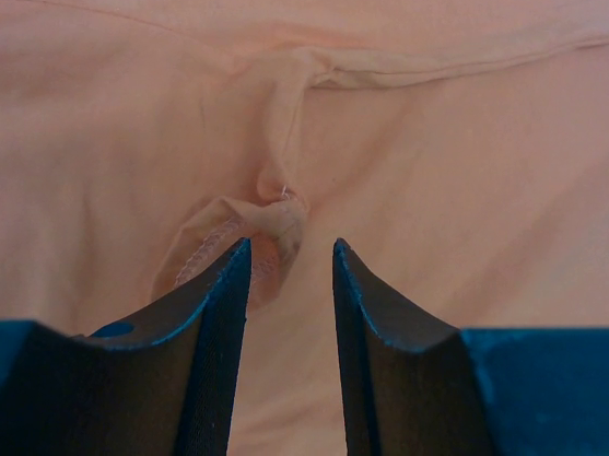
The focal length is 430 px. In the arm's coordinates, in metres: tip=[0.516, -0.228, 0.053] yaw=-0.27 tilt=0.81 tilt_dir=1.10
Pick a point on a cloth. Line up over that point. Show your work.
Cloth: pixel (431, 100)
Spot straight below the gripper: (276, 252)
Error right in the picture ≈ 0.070 m
Error up in the picture ≈ 0.065 m
Picture right, in the arm's axes = (cos(yaw), sin(yaw)) = (cos(-0.27), sin(-0.27)) = (0.964, -0.267)
Picture up, in the arm's axes = (-sin(yaw), cos(yaw)) = (0.267, 0.964)
Move = error right × picture right + error up × picture up = 0.070 × (0.964, -0.267) + 0.065 × (0.267, 0.964) = (0.085, 0.044) m
Target = tip + move = (0.516, -0.228) + (0.085, 0.044) = (0.601, -0.184) m
Distance to move = √(0.085² + 0.044²) = 0.096 m
Lined up already (within 0.02 m)? 0.096 ≥ 0.02, so no
